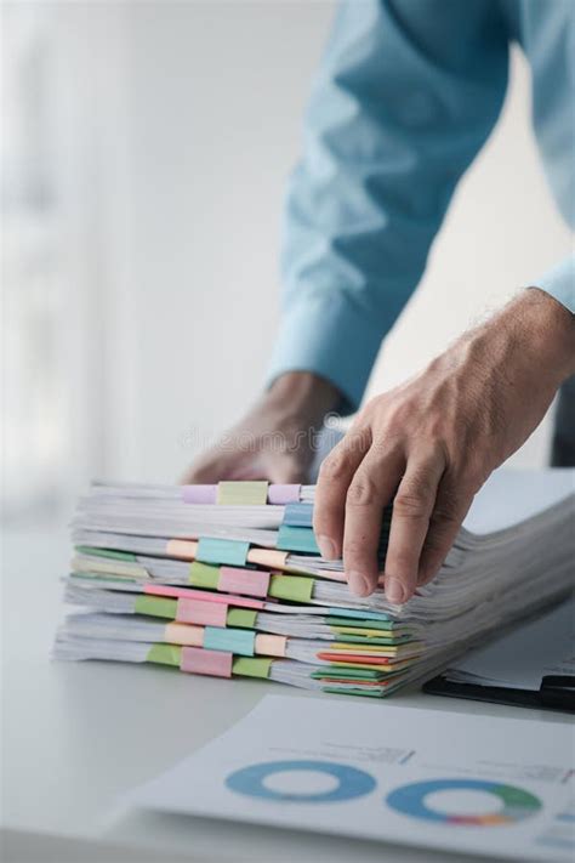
(1) Is the shirt cuff at [329, 344] or is the spot at pixel [514, 350] the farther one from the camera?
Solution: The shirt cuff at [329, 344]
(2) How much distance lies between the spot at pixel [405, 147] and the shirt cuff at [329, 344], point to point, in m?
Solution: ~0.28 meters
(3) What distance is the spot at pixel [397, 30] from the camera at, in m?
Solution: ~1.80 meters
(4) depth of the spot at pixel [166, 527]
Report lengths in m.
Solution: ~1.26 meters
(5) How far back from the lens is the spot at pixel [405, 147], in m?
Solution: ~1.82 meters
(6) How far apart are the spot at pixel [514, 350] and the spot at pixel [397, 30] in real space, point to point, in m?
Solution: ~0.72 meters
